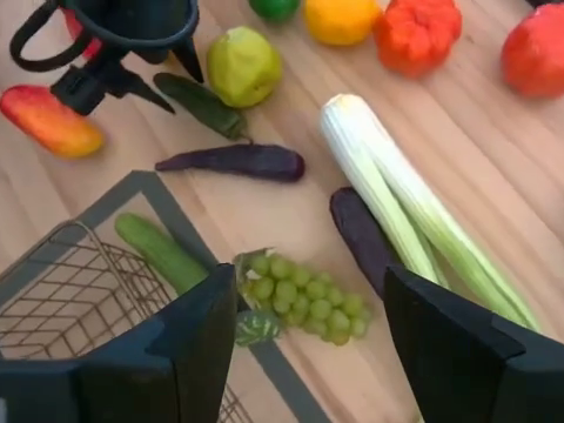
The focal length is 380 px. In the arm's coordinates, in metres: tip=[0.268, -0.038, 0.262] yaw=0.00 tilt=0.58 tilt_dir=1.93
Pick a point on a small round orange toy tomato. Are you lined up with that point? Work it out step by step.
Small round orange toy tomato: pixel (418, 24)
Going straight down, the gripper lands at: (354, 283)
Error right in the image ≈ 0.066 m
Error up in the image ≈ 0.231 m
Image right, in the arm's axes = (cos(yaw), sin(yaw)) = (cos(0.00), sin(0.00)) = (1.000, 0.000)
Image up, in the arm's axes = (-sin(yaw), cos(yaw)) = (0.000, 1.000)
Move = error right * image right + error up * image up = 0.066 * (1.000, 0.000) + 0.231 * (0.000, 1.000) = (0.066, 0.231) m
Target = tip + move = (0.268, -0.038) + (0.066, 0.231) = (0.334, 0.193) m
Distance to move = sqrt(0.066^2 + 0.231^2) = 0.240 m
Lined up (within 0.02 m)? 0.240 >= 0.02, so no
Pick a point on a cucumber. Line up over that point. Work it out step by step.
Cucumber: pixel (170, 262)
Going straight down, the gripper lands at: (354, 283)
Error right in the image ≈ -0.178 m
Error up in the image ≈ 0.020 m
Image right, in the arm's axes = (cos(yaw), sin(yaw)) = (cos(0.00), sin(0.00)) = (1.000, 0.000)
Image up, in the arm's axes = (-sin(yaw), cos(yaw)) = (0.000, 1.000)
Move = error right * image right + error up * image up = -0.178 * (1.000, 0.000) + 0.020 * (0.000, 1.000) = (-0.178, 0.020) m
Target = tip + move = (0.268, -0.038) + (-0.178, 0.020) = (0.090, -0.018) m
Distance to move = sqrt((-0.178)^2 + 0.020^2) = 0.179 m
Lined up before the move (within 0.02 m)? 0.179 >= 0.02, so no
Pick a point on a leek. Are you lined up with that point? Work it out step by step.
Leek: pixel (358, 139)
Going straight down, the gripper lands at: (354, 283)
Error right in the image ≈ 0.009 m
Error up in the image ≈ 0.129 m
Image right, in the arm's axes = (cos(yaw), sin(yaw)) = (cos(0.00), sin(0.00)) = (1.000, 0.000)
Image up, in the arm's axes = (-sin(yaw), cos(yaw)) = (0.000, 1.000)
Move = error right * image right + error up * image up = 0.009 * (1.000, 0.000) + 0.129 * (0.000, 1.000) = (0.009, 0.129) m
Target = tip + move = (0.268, -0.038) + (0.009, 0.129) = (0.277, 0.091) m
Distance to move = sqrt(0.009^2 + 0.129^2) = 0.129 m
Lined up (within 0.02 m)? 0.129 >= 0.02, so no
